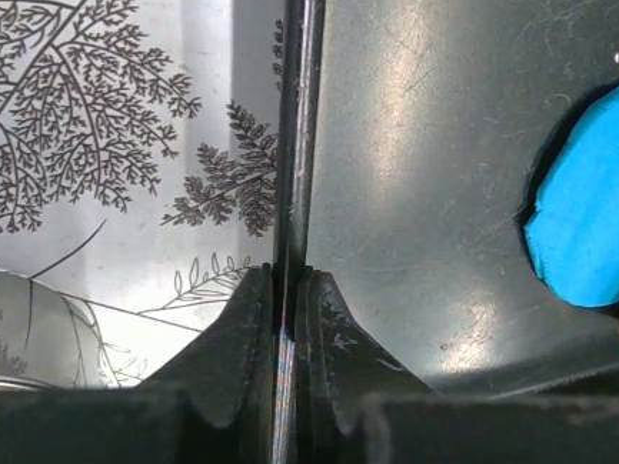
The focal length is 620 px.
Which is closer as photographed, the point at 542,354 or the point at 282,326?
the point at 282,326

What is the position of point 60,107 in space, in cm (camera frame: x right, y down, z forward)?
(-5.2, -2.6, 12.5)

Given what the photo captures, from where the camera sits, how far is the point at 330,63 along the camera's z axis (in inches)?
5.61

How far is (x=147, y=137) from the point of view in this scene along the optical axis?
13.6 centimetres

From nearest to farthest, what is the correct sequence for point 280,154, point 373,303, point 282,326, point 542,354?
1. point 282,326
2. point 280,154
3. point 373,303
4. point 542,354

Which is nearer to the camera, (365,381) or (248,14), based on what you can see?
(365,381)

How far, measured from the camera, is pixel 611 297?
0.706 feet

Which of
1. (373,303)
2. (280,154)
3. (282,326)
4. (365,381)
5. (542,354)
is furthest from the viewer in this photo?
(542,354)

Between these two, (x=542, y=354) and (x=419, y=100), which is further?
(x=542, y=354)

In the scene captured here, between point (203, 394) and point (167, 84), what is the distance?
3.07 inches

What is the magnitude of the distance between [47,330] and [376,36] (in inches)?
4.05

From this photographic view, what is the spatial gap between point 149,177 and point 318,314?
0.056m

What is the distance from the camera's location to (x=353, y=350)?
0.303 ft

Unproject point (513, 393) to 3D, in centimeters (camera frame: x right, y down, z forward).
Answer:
(8.0, 6.3, 24.2)

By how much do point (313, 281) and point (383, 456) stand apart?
98 millimetres

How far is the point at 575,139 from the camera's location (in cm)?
17.9

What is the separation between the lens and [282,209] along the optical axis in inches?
5.65

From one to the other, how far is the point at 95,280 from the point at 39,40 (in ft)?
0.192

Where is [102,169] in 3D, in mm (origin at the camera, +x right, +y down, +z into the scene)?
(-46, -14, 135)

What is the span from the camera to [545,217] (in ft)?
0.626

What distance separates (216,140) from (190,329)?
0.055 m

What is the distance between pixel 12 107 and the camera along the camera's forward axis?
0.122m

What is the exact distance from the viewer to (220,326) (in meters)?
0.103
